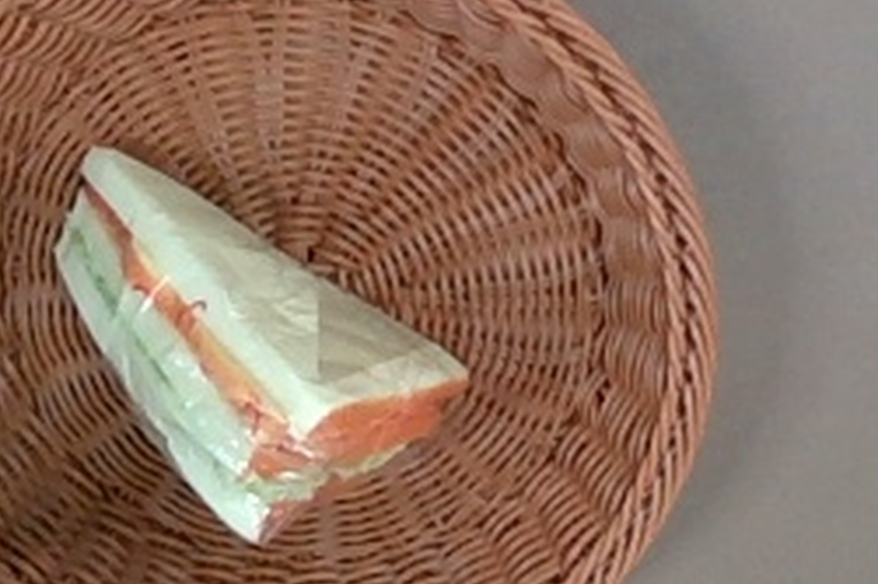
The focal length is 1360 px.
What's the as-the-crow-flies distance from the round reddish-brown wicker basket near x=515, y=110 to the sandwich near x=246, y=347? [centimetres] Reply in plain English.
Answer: It's about 13.6 cm.
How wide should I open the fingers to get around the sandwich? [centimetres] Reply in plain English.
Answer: 7.5 cm
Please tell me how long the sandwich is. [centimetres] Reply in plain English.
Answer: around 13.0 cm
